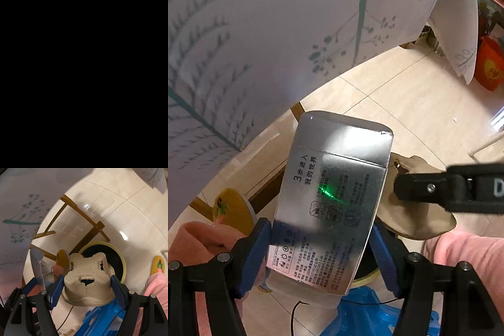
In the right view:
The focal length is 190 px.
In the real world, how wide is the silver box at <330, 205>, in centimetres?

around 5.3cm

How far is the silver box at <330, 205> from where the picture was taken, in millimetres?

around 95mm

